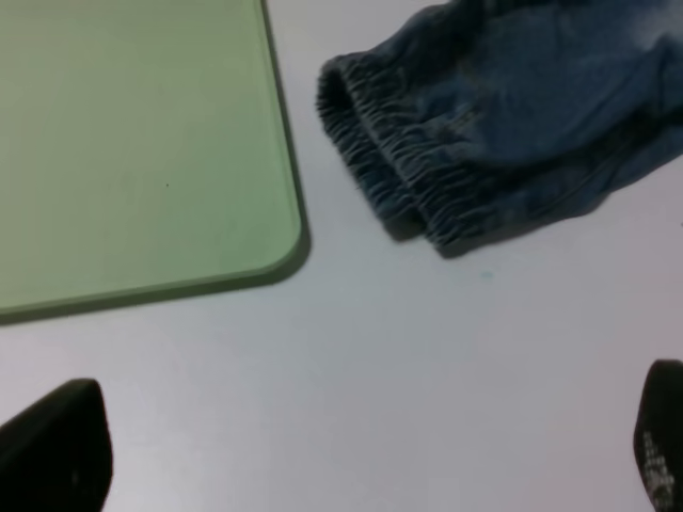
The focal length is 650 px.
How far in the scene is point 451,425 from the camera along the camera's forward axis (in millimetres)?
288

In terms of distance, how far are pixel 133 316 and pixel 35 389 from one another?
0.052 m

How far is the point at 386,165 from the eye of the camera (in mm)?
302

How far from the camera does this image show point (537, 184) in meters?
0.310

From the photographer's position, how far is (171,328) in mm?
307

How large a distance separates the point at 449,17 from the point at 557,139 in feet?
0.255

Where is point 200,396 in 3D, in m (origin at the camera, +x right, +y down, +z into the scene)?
(-0.066, 0.062, 0.294)

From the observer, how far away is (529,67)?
32.0cm

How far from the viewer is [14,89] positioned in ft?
1.129

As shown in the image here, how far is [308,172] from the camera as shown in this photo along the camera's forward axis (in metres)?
0.335

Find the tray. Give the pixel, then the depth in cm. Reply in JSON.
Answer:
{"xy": [129, 140], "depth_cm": 33.9}

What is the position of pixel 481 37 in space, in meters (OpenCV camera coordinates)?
(0.067, -0.109, 0.323)

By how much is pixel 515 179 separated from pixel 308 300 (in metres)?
0.114

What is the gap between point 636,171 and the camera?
1.062ft

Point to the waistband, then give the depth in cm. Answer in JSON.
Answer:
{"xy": [395, 172], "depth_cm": 30.0}

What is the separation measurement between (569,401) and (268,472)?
136 millimetres
